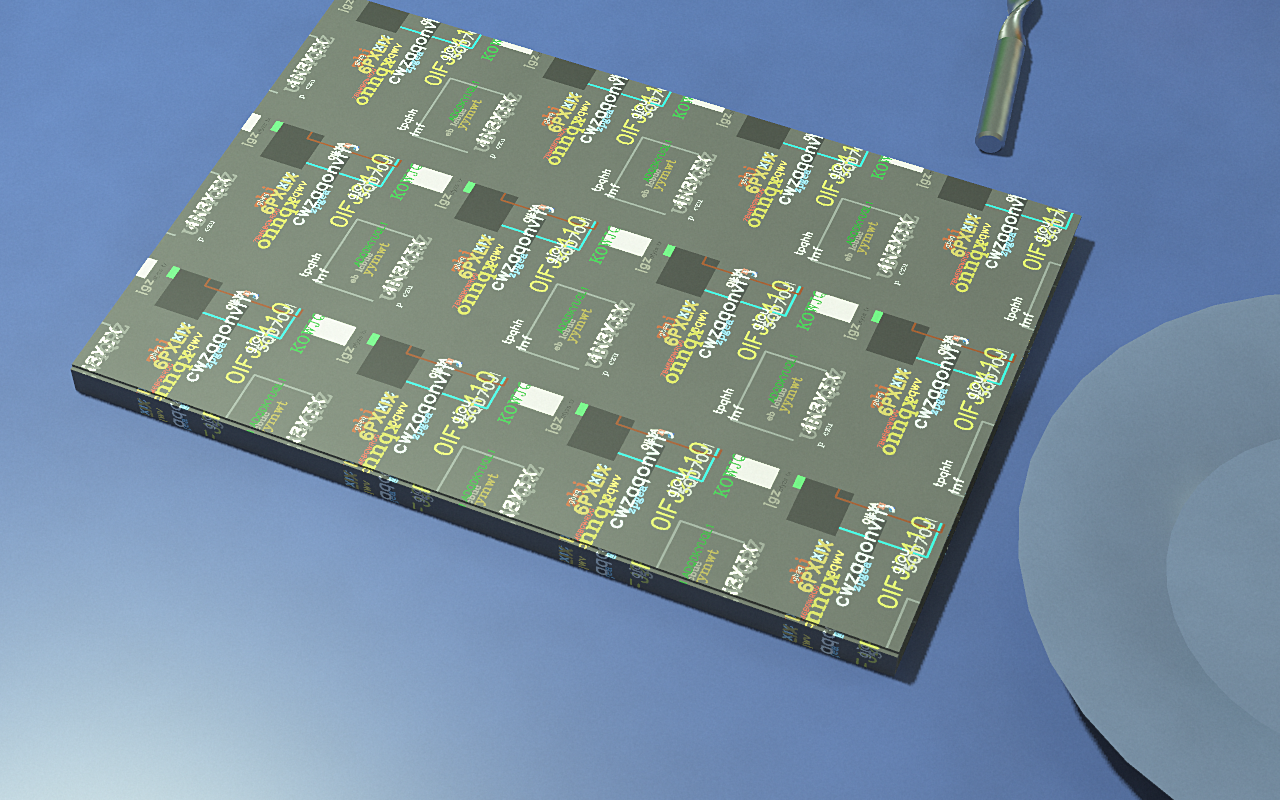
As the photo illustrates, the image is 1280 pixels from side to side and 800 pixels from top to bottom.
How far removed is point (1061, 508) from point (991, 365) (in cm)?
5.3

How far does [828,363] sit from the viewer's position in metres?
0.684

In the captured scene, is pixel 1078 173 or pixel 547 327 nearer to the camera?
pixel 547 327

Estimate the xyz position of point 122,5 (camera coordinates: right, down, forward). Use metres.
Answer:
(-0.158, -0.120, 0.781)

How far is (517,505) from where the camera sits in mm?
653

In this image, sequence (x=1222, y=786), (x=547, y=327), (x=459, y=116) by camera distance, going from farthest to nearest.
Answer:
1. (x=459, y=116)
2. (x=547, y=327)
3. (x=1222, y=786)

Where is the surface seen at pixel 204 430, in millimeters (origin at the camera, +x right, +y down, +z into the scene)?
(-115, 8, 677)

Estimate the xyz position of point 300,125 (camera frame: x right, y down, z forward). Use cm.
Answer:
(-9.8, -7.9, 73.7)

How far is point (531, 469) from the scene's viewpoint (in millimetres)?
660

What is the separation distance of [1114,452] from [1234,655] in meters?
0.062

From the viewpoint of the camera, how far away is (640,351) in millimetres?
685

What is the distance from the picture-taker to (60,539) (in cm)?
65.7

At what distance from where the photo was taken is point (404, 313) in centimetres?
69.3

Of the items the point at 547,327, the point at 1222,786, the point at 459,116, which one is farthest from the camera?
the point at 459,116

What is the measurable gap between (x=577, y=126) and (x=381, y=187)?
6.0 cm

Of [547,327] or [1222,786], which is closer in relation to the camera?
[1222,786]

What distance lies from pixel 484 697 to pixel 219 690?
6.5 centimetres

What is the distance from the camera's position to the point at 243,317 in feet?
2.268

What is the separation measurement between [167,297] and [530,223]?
102mm

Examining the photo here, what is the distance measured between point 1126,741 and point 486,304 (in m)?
0.210

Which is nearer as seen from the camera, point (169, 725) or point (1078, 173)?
point (169, 725)

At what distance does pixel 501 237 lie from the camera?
2.331ft

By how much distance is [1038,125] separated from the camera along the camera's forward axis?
754 mm
